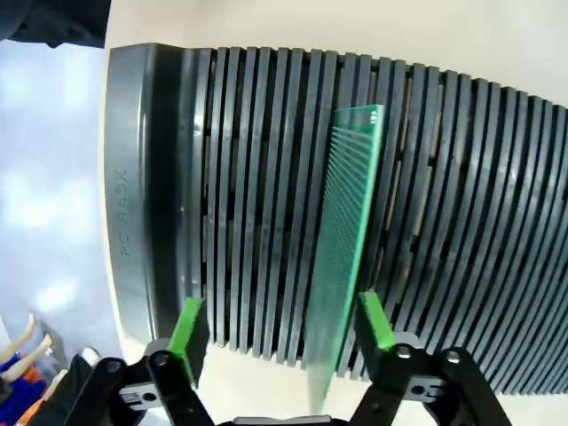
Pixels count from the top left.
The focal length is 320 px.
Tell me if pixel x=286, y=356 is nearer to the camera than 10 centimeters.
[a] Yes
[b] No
[b] No
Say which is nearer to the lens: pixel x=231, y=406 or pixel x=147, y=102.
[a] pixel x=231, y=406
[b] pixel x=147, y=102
[b] pixel x=147, y=102
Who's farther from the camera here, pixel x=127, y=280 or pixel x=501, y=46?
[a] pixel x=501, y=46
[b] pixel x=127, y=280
[b] pixel x=127, y=280
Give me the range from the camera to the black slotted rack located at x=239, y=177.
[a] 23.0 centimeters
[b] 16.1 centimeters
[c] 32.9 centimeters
[b] 16.1 centimeters
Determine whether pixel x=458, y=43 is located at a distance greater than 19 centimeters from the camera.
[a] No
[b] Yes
[a] No
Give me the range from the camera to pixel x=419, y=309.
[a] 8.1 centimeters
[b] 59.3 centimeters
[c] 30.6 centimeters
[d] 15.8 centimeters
[d] 15.8 centimeters
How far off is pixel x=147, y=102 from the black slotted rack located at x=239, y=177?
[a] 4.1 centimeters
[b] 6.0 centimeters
[b] 6.0 centimeters
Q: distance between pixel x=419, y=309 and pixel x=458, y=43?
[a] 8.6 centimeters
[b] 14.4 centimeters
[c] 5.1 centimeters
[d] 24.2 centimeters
[b] 14.4 centimeters
